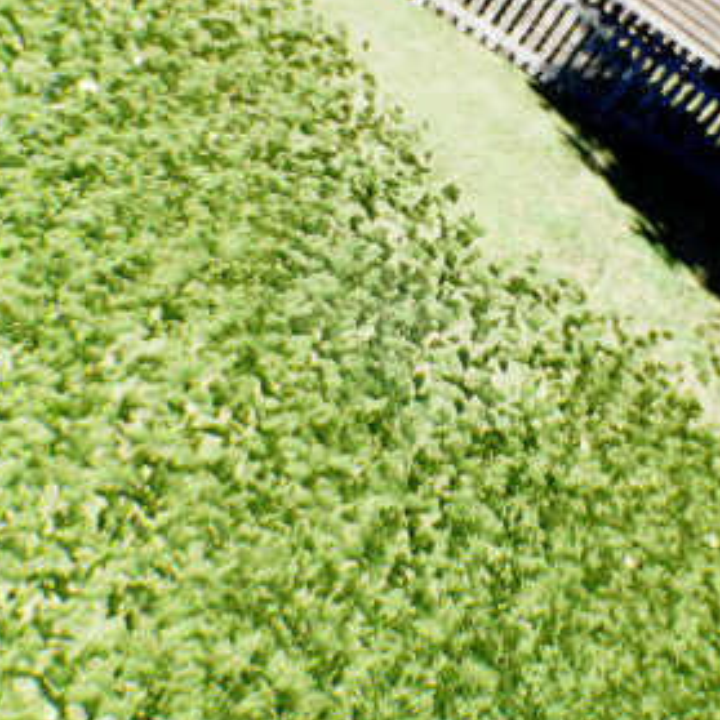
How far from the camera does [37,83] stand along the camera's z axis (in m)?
4.69

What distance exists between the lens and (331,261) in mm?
4853

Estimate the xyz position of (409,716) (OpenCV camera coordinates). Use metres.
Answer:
(0.23, 1.28, 3.48)

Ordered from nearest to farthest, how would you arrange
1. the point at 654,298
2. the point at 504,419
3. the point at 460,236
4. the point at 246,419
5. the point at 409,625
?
the point at 409,625
the point at 246,419
the point at 504,419
the point at 460,236
the point at 654,298

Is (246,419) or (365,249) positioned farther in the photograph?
(365,249)

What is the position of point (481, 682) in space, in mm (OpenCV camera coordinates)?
(530, 1259, 3681)

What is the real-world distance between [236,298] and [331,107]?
2.36m

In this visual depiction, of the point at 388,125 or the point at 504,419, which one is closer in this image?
the point at 504,419

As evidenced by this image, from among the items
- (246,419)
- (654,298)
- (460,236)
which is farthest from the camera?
(654,298)

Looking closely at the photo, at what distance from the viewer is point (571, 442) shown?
4.96 m

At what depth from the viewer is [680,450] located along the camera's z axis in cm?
548

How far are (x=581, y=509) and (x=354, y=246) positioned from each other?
2024mm

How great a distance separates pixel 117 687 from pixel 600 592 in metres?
2.32

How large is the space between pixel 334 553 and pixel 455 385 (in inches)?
57.7

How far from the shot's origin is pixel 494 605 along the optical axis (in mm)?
3940

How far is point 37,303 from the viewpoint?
3.79 metres

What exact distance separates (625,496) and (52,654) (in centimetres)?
305

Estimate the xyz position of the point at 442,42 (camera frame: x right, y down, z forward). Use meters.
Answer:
(0.85, -3.33, 8.20)

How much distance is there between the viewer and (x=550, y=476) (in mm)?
4695

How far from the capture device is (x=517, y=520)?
14.4ft

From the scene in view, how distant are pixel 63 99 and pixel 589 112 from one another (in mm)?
6435

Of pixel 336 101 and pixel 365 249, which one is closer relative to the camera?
pixel 365 249

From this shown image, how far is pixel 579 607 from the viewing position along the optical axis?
4173 mm
